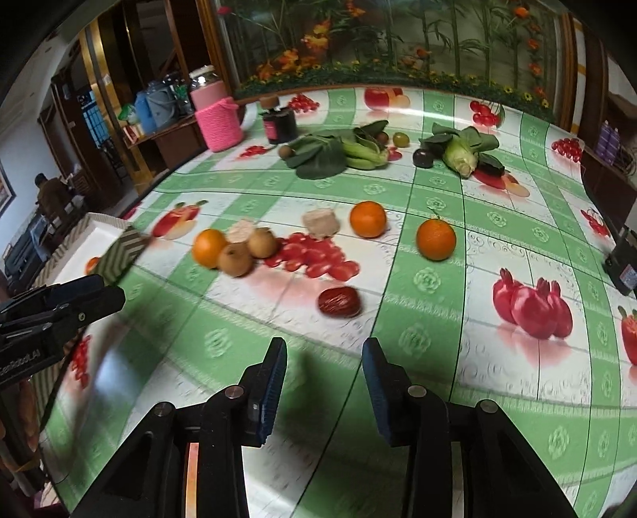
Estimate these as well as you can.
The oranges at (436, 240) sit 15.8 centimeters from the camera.
The z-distance from the camera to the loose date at (339, 302) is 15.0 centimeters.
In this image, the depth of the surface at (159, 145) is roughly 119.6 centimeters.
Measured point to point, the loose date at (339, 302) and the oranges at (436, 240) are 8.3 centimeters apart.
The picture puts the surface at (312, 287) at a depth of 17.7 centimeters.
Seen from the camera, the surface at (160, 347) lies at a depth of 16.1 centimeters.
Looking through the camera, the surface at (360, 169) is about 27.7 centimeters away.
In this image, the depth of the surface at (423, 108) is roughly 34.0 centimeters.
